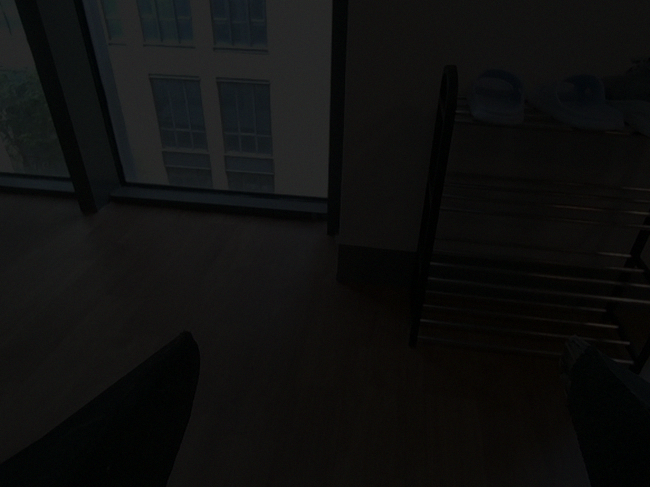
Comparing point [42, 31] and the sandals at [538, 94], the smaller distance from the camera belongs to the sandals at [538, 94].
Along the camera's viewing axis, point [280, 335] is 97.0 centimetres out.
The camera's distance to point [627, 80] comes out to 73.0 centimetres.
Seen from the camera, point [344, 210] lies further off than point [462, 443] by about 35.2 centimetres.
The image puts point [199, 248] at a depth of 127.1 centimetres.
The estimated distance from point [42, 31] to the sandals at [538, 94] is 132.7 centimetres.
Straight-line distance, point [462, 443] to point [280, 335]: 42.5 centimetres.
